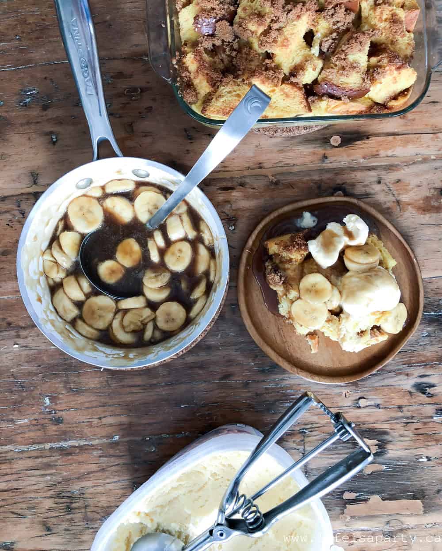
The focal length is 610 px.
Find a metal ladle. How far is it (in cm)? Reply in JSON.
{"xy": [193, 177], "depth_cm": 50.6}
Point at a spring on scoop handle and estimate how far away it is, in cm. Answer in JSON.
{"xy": [248, 512], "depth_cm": 51.0}
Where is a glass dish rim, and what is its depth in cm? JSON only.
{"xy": [301, 120], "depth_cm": 54.0}
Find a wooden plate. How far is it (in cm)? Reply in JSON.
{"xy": [329, 349], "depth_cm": 60.7}
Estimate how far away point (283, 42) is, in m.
0.54
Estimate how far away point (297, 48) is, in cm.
54.9
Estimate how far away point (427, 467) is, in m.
0.63
